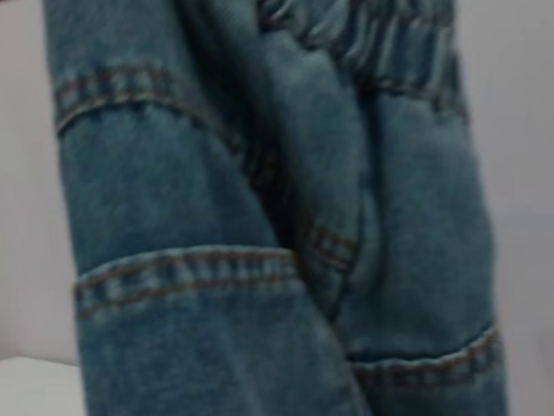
- Where along the depth axis is the point at (514, 129), counting from the camera? Measure in cm. Round it.
- About 34 centimeters from the camera.
- How much distance separates the camera from the point at (493, 156)? Measure in cm. Round it.
- Somewhere near 35 centimeters.
- Depth estimate for the point at (516, 183), please. Measure in cm. Round it.
- I'd say 35 centimeters.
- Distance between the point at (516, 183) and the point at (542, 389) please
Measure in cm. Round it.
- They're about 11 centimeters apart.
- Please report the distance between the lens and the point at (502, 160). Measure in cm. Round it.
- 35 centimeters.
- Tell me the distance from the viewpoint to the point at (542, 389). Measure in cm. Round it.
- The depth is 38 centimeters.
